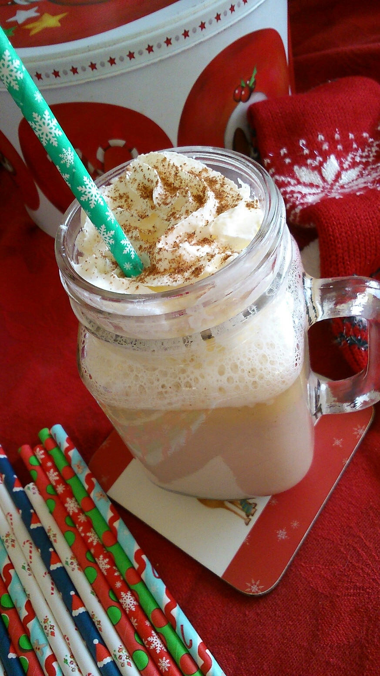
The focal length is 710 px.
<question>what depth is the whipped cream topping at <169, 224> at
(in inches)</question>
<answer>9.4 in</answer>
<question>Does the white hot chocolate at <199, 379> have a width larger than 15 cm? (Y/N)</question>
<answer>N</answer>
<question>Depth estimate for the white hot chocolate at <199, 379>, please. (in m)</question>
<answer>0.227 m</answer>
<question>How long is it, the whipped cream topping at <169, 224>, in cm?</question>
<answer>6.3 cm</answer>
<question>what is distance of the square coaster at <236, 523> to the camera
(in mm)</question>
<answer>292 mm</answer>
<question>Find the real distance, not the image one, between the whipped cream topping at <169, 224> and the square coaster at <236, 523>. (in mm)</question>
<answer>129 mm</answer>
